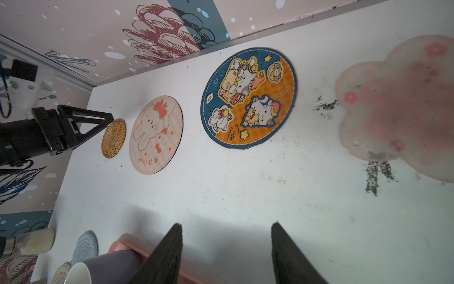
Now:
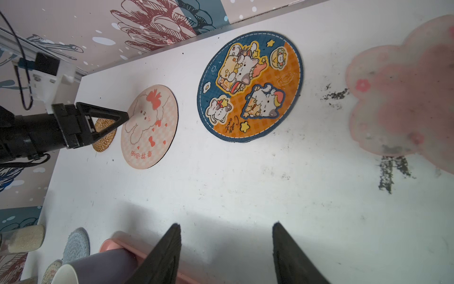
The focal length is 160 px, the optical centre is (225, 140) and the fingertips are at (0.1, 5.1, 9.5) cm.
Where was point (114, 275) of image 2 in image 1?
[122, 274]
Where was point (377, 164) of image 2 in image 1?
[364, 169]
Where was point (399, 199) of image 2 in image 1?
[384, 201]
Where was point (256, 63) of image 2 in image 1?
[255, 77]
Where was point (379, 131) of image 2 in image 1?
[365, 138]
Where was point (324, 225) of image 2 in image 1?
[317, 225]
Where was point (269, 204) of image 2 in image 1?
[267, 207]
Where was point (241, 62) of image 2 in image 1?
[240, 76]
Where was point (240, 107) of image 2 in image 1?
[240, 117]
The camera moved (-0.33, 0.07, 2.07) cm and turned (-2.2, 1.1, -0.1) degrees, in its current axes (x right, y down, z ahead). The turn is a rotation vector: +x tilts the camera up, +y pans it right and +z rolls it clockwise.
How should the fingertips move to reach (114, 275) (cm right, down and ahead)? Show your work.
Match in image 1: (122, 274)
Lens distortion: small
Corrected for the turn = (122, 274) rotated by (2.2, -1.1, 0.1) degrees = (121, 265)
Shift in y = 265 - 275 = -10 px
Pixels from centre = 265 - 140 = 125 px
Depth = (focal length * move down - pixels from centre * move ahead) / shift = (160 * 0.07 - 125 * 2.07) / (-10) = (11.2 - 258.75) / (-10) = -247.55 / (-10) = 24.8 cm
Right of the camera ~ -17.3 cm
Down from the camera ~ 19.7 cm
From the fingertips = (right, down, depth) - fingertips = (-17.3, 19.7, 24.8) - (0.1, 5.1, 9.5) = (-17.4, 14.6, 15.3) cm
Would closing now pinch that exact spot? no
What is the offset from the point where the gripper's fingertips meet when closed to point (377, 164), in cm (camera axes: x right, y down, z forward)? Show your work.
Match in image 1: (364, 169)
Lens distortion: small
Corrected for the turn = (364, 169) rotated by (2.2, -1.1, 0.1) degrees = (358, 163)
Shift in x = 358 - 377 = -19 px
Pixels from centre = 358 - 225 = 133 px
Depth = (focal length * move right - pixels from centre * move ahead) / shift = (160 * (-0.33) - 133 * 2.07) / (-19) = (-52.8 - 275.31) / (-19) = -328.11 / (-19) = 17.3 cm
Right of the camera = (x - centre x) * depth / focal length = (377 - 225) * 17.3 / 160 = 16.4 cm
Down from the camera = (y - centre y) * depth / focal length = (164 - 140) * 17.3 / 160 = 2.6 cm
From the fingertips = (right, down, depth) - fingertips = (16.4, 2.6, 17.3) - (0.1, 5.1, 9.5) = (16.3, -2.5, 7.8) cm
Would closing now pinch that exact spot? no
